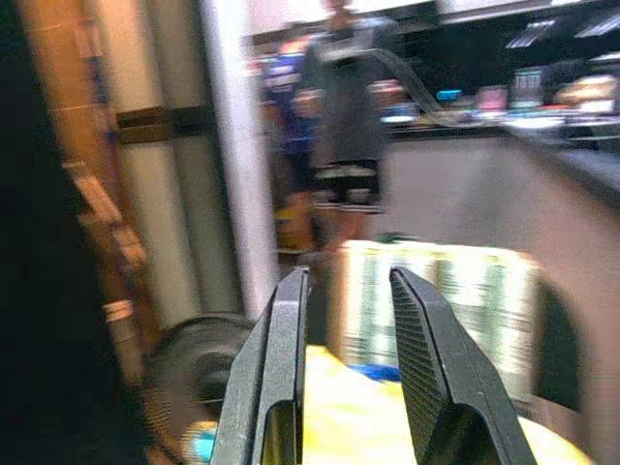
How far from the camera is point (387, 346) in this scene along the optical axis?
1.530 ft

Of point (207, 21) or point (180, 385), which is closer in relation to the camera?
point (180, 385)

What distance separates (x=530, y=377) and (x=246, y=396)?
1.482ft

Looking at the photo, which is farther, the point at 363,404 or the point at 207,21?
the point at 207,21

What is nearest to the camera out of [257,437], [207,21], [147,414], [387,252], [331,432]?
[257,437]

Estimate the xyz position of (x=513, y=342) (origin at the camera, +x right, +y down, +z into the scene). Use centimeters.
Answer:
(22.4, 12.5, 42.5)

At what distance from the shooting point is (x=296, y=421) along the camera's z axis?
0.066 m

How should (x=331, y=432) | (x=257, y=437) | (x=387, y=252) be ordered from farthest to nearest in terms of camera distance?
(x=387, y=252) > (x=331, y=432) > (x=257, y=437)

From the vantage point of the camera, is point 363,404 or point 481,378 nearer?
point 481,378

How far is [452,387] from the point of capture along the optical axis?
6.8 centimetres

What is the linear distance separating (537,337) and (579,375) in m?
0.117

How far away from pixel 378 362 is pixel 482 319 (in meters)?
0.130

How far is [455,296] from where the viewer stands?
44.8cm

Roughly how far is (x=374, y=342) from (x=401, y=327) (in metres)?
0.398

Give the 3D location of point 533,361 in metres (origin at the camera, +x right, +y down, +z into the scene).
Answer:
(0.243, 0.146, 0.422)

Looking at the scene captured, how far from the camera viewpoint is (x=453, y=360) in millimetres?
73

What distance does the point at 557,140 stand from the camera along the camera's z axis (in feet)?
3.275

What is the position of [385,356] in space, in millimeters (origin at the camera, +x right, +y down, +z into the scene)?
(91, 153, 466)

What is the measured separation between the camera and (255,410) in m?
0.065

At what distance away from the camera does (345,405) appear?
28.8 cm

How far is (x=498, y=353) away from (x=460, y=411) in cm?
42.1

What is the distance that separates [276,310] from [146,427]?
0.816 metres

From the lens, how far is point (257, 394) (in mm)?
68
